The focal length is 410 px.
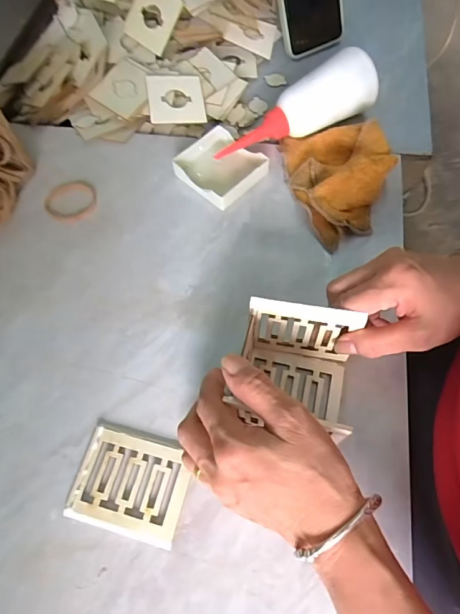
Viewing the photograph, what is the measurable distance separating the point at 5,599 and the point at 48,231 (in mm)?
306

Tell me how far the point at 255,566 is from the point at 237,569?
1.2 centimetres

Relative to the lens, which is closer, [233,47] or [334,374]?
[334,374]

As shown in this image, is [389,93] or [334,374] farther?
[389,93]

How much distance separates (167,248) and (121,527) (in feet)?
0.780

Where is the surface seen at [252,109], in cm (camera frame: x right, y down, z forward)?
(2.7, -23.3, 48.6)

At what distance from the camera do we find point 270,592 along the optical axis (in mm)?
271

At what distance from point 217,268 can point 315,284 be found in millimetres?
91

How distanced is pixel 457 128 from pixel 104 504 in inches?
61.28

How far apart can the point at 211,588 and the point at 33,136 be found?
0.489 meters

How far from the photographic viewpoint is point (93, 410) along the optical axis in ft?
1.075

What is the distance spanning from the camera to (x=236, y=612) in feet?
0.875

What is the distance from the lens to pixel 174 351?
34.9 cm

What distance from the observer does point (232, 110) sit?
0.478m

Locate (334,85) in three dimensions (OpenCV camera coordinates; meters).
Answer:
(0.106, -0.225, 0.419)

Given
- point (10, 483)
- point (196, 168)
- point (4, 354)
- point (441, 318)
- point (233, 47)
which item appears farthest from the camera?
point (233, 47)

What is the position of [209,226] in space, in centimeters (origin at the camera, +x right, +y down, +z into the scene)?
(-2.1, -7.9, 40.8)

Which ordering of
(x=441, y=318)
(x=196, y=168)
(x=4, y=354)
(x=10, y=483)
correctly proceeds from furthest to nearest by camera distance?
(x=196, y=168)
(x=4, y=354)
(x=10, y=483)
(x=441, y=318)

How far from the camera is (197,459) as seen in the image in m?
0.258

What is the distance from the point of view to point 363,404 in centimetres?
32.4

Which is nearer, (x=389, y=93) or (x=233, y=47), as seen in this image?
(x=389, y=93)

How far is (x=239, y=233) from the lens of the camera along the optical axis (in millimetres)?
400

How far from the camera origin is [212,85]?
1.584 ft
